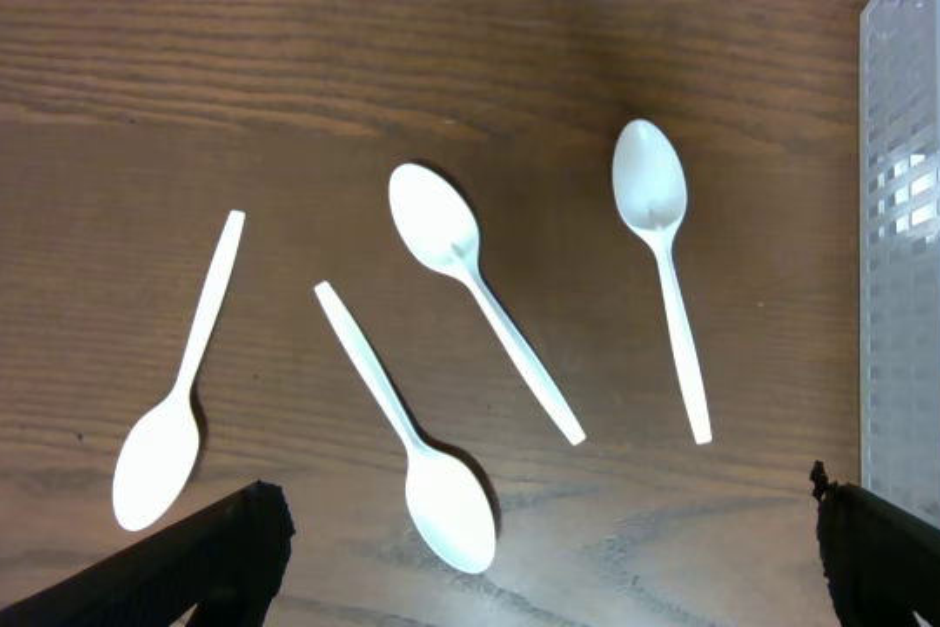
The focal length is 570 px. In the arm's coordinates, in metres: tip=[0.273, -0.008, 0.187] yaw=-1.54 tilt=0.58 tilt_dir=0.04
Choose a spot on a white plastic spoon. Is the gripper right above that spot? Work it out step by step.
White plastic spoon: pixel (650, 182)
Spot straight below the gripper: (549, 426)
Error right in the picture ≈ 0.052 m
Error up in the picture ≈ 0.126 m
Picture right, in the arm's axes = (cos(yaw), sin(yaw)) = (cos(-1.54), sin(-1.54)) = (0.031, -1.000)
Picture up, in the arm's axes = (-sin(yaw), cos(yaw)) = (1.000, 0.031)
Move = error right * picture right + error up * picture up = 0.052 * (0.031, -1.000) + 0.126 * (1.000, 0.031) = (0.128, -0.048) m
Goal = tip + move = (0.273, -0.008) + (0.128, -0.048) = (0.401, -0.056) m
Length of the move = sqrt(0.128^2 + (-0.048)^2) = 0.137 m
Lined up (within 0.02 m)? 0.137 >= 0.02, so no
